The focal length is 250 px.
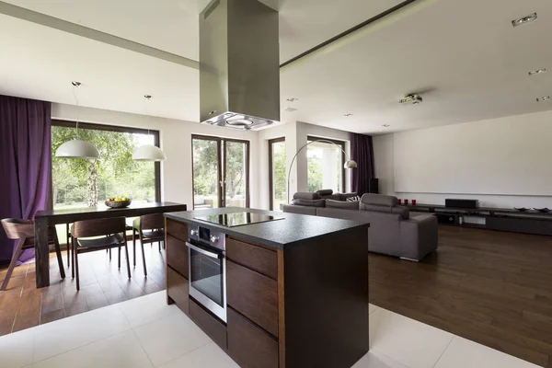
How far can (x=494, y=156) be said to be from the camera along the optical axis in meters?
5.81

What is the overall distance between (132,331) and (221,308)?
2.96 ft

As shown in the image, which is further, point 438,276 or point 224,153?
point 224,153

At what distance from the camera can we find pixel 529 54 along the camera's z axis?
2785mm

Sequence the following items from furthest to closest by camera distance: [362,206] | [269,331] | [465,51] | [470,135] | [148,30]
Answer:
[470,135] > [362,206] > [465,51] > [148,30] > [269,331]

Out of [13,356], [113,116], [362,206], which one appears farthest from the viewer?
[113,116]

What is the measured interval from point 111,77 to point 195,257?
2745mm

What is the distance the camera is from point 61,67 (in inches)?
115

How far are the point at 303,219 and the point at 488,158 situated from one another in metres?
6.22

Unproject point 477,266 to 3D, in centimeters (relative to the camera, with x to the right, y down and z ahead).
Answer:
(259, 106, 326)

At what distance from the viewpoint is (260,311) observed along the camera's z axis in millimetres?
1353

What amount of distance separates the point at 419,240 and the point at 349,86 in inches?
93.8

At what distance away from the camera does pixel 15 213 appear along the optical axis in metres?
3.79

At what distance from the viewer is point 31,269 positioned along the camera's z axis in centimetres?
349

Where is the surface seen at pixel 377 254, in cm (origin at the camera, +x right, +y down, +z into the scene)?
(156, 108, 389)

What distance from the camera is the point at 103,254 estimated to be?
13.4 ft

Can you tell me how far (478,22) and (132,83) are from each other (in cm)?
394

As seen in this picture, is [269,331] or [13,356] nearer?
[269,331]

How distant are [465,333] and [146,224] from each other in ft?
11.0

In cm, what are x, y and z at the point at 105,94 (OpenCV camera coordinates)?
(-260, -137, 385)

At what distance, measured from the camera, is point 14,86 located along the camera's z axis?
341cm

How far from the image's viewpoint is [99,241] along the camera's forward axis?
118 inches

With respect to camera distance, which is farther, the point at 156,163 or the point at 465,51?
the point at 156,163
